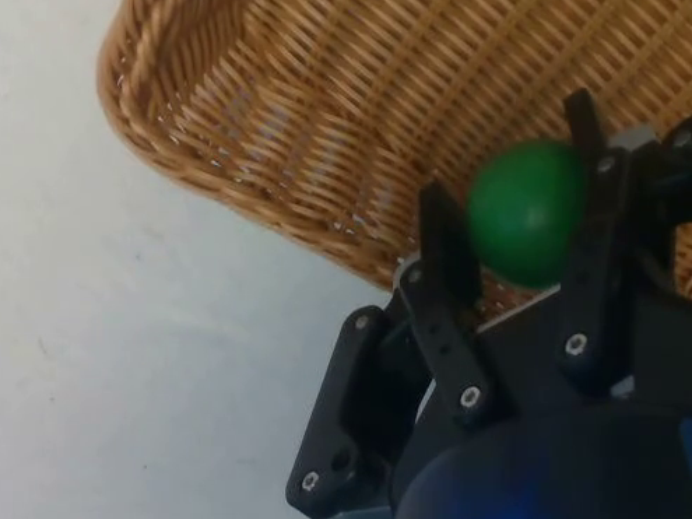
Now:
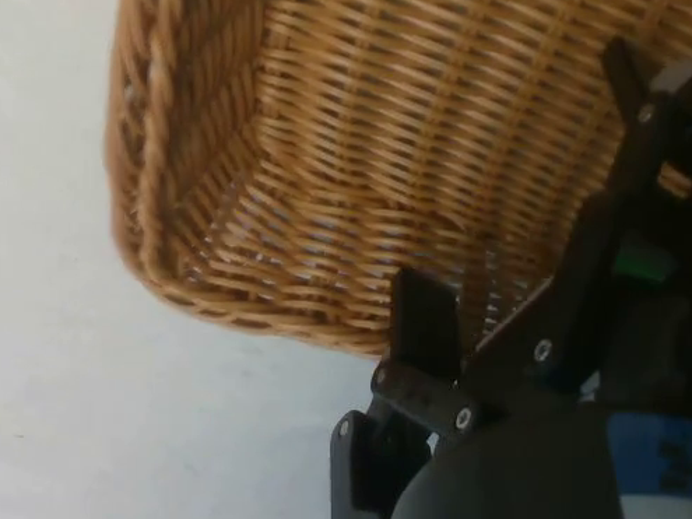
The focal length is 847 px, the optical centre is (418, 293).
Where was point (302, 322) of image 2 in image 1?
[250, 194]
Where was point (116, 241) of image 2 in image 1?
[102, 62]
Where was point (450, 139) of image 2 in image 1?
[416, 66]
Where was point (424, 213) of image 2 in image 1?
[369, 129]
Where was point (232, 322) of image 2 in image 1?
[181, 178]
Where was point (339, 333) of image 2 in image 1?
[281, 213]
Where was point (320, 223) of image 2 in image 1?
[277, 111]
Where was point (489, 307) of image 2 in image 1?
[408, 227]
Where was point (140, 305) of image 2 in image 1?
[54, 155]
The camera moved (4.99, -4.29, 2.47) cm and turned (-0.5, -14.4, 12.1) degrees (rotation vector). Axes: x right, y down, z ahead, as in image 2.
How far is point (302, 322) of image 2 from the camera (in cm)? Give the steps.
Match in image 1: (250, 194)
Lens distortion: small
Corrected for the turn = (250, 194) rotated by (0.5, 14.4, -12.1) degrees = (446, 203)
Parallax in x = 446 - 302 = 144 px
Pixels from centre = 446 - 418 = 28 px
Depth = (focal length * move right - pixels from centre * move ahead) / parallax = (847 * 4.99 - 28 * 2.47) / 144 = (4226.53 - 69.16) / 144 = 4157.37 / 144 = 28.9 cm
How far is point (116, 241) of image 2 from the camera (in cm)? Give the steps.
Match in image 1: (102, 62)
Lens distortion: small
Corrected for the turn = (102, 62) rotated by (0.5, 14.4, -12.1) degrees = (288, 115)
Parallax in x = 288 - 116 = 172 px
Pixels from centre = 288 - 418 = -130 px
Depth = (focal length * move right - pixels from centre * move ahead) / parallax = (847 * 4.99 - (-130) * 2.47) / 172 = (4226.53 - (-321.1)) / 172 = 4547.63 / 172 = 26.4 cm
